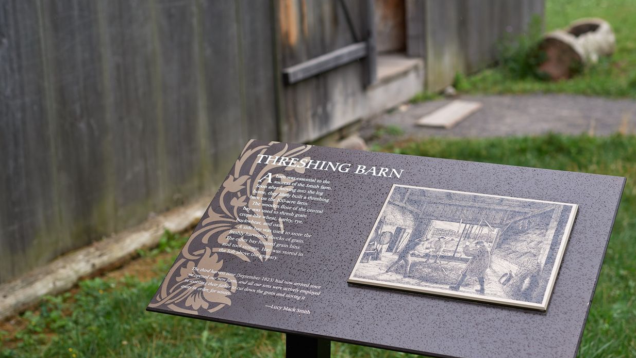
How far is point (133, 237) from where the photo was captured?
5018 millimetres

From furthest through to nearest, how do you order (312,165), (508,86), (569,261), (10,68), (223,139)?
(508,86) > (223,139) > (10,68) > (312,165) > (569,261)

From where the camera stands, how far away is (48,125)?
444 cm

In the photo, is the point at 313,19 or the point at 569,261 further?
the point at 313,19

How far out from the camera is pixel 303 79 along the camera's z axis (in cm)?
660

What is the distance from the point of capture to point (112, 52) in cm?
482

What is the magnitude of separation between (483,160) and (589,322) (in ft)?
8.54

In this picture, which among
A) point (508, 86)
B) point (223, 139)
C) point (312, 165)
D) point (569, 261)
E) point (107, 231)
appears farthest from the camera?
point (508, 86)

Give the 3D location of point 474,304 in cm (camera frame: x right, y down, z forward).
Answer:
(40, 32, 223)

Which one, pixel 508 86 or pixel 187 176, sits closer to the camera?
pixel 187 176

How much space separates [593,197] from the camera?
245 centimetres

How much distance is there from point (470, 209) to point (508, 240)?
0.17 m

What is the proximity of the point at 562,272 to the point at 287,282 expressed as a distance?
28.7 inches

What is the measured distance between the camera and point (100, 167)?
15.8ft

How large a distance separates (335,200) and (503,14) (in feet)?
29.0

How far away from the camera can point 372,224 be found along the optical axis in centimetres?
253

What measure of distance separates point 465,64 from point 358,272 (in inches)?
319

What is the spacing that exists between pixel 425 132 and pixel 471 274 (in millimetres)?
5596

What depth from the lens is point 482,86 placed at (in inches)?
383

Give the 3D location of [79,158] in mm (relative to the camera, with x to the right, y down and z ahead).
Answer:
(-1244, -109, 4667)

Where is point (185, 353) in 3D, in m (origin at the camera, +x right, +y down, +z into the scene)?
(-0.56, 0.73, 3.75)

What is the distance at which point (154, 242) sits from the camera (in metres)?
5.12

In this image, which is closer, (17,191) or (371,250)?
(371,250)
